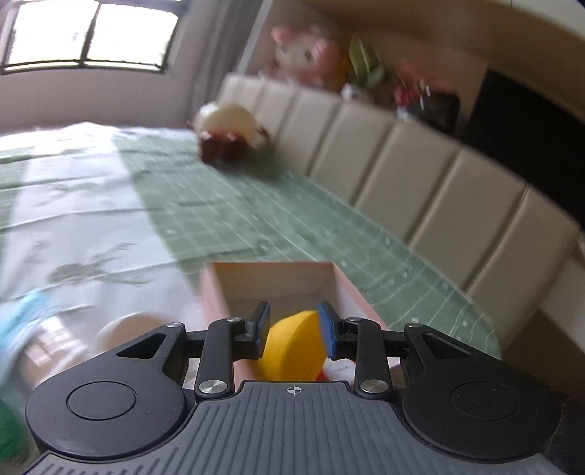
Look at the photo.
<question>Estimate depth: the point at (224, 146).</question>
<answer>approximately 80.9 cm</answer>
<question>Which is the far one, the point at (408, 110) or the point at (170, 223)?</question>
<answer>the point at (408, 110)</answer>
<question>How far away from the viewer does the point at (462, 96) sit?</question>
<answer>approximately 91.0 cm</answer>
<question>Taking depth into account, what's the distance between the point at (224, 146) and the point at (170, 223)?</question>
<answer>approximately 42.7 cm</answer>
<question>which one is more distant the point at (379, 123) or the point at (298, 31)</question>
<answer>the point at (298, 31)</answer>
